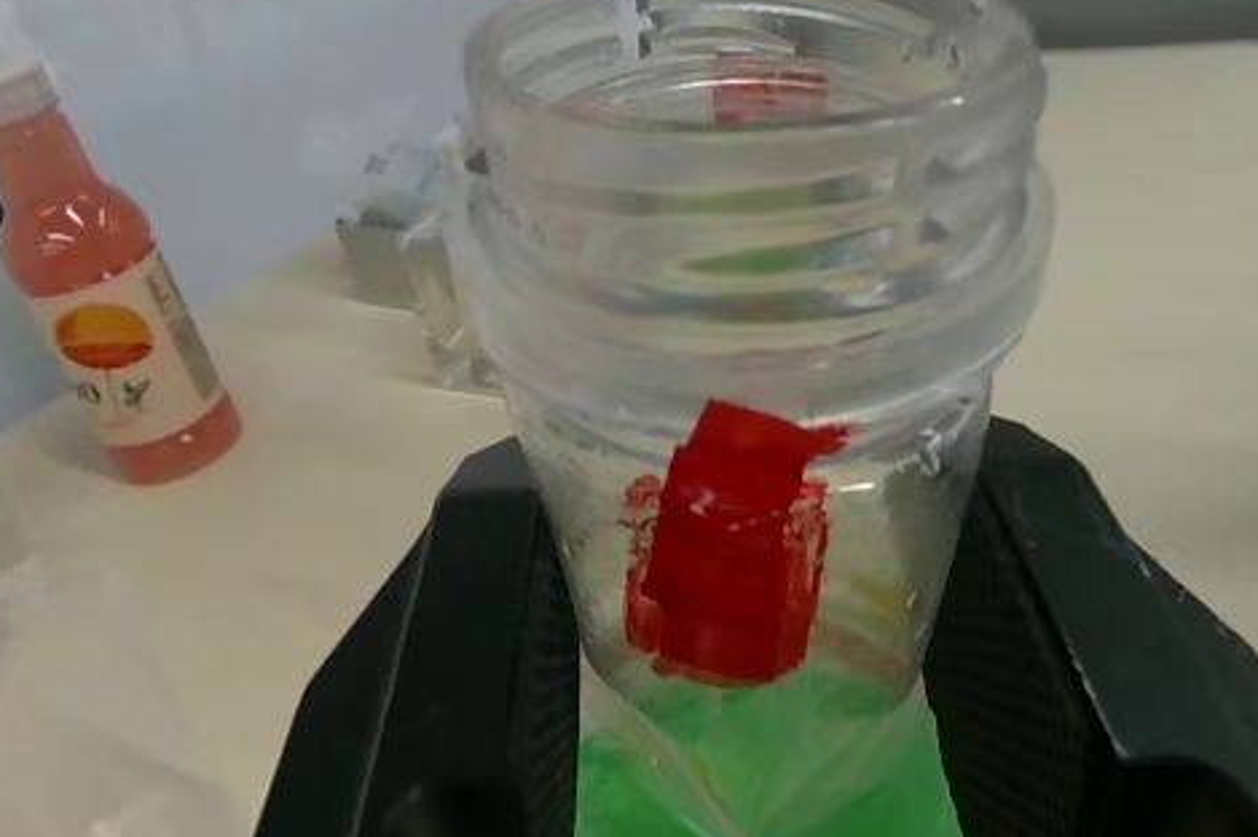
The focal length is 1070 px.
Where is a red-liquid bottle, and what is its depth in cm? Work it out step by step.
Position in the image: (89, 301)
Edge pixels: (28, 296), (151, 230)
Apparent size = sqrt((151 - 28)^2 + (296 - 230)^2) = 140 px
True size ≈ 5.8 cm
Depth = focal length * true size / apparent size = 1070 * 5.8 / 140 = 44.3 cm
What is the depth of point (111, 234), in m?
0.465
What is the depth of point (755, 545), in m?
0.062
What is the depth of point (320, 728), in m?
0.061
